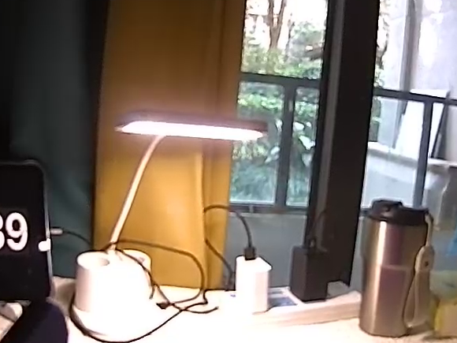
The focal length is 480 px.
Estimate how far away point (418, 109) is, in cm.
248.0
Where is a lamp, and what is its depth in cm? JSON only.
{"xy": [110, 291], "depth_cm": 52.9}
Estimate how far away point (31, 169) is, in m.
0.567
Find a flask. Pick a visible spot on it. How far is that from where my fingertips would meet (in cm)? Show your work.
Where the fingertips would meet: at (261, 295), depth ≈ 13.1 cm
Flask: at (394, 266), depth ≈ 54.7 cm
Ahead = object depth - fingertip depth = 54.7 - 13.1 = 41.6 cm
Right of the fingertips ≈ 15.5 cm
Down from the fingertips ≈ 8.0 cm
Straight-line distance = √(ahead² + right² + down²) = √(41.6² + 15.5² + 8.0²) = 45.1 cm
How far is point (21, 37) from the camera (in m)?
0.529
